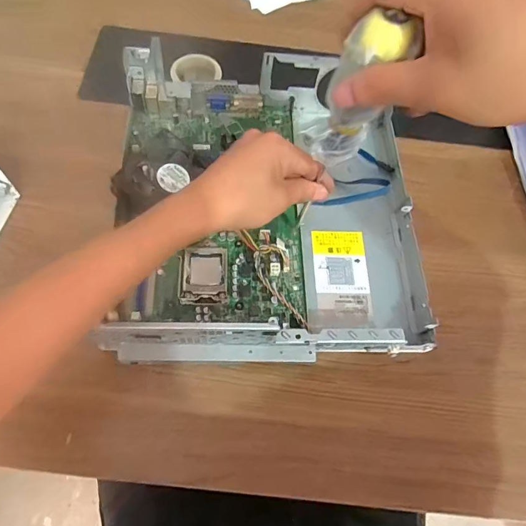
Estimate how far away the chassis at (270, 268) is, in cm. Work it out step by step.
Endpoints: (96, 335), (436, 335)
Physical size: about 36.3 cm
Size in pixels = 436 - 96 = 340 px
Focal length: about 400 px
Distance = focal length * physical size / size in pixels = 400 * 36.3 / 340 = 42.7 cm
